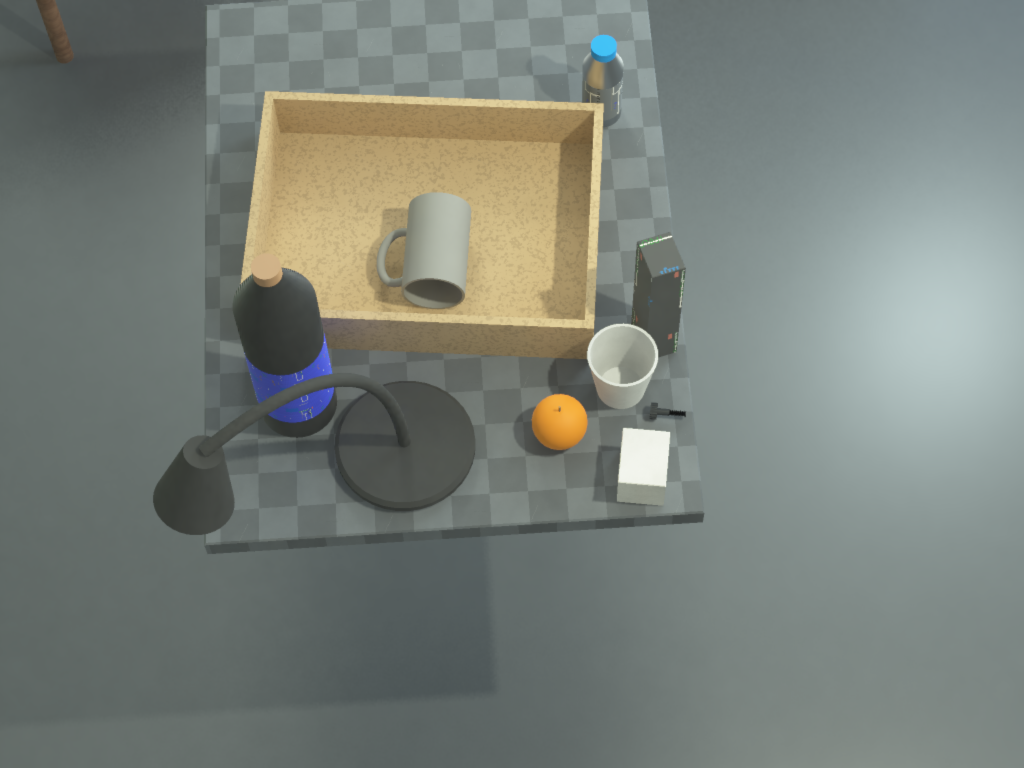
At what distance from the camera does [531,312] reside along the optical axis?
2475 millimetres

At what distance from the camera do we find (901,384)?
10.308 feet

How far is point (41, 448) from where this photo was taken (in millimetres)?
3119

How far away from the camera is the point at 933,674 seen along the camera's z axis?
294.2 cm

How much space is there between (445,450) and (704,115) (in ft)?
3.800

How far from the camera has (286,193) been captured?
2553mm

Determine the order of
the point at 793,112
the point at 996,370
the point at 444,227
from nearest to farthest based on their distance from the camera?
the point at 444,227
the point at 996,370
the point at 793,112

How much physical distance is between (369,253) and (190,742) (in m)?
0.804

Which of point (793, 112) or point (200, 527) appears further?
point (793, 112)

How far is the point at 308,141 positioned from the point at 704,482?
0.838 metres

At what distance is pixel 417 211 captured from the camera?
2.463 meters

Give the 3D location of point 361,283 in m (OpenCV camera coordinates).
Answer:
(-0.175, -0.117, 2.496)

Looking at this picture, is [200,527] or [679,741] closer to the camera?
[200,527]

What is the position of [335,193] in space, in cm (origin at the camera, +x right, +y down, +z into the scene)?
(-21.0, -22.7, 255.2)

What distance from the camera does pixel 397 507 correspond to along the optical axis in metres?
2.356

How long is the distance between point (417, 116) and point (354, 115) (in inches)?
2.97

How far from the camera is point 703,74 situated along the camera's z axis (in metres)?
3.394

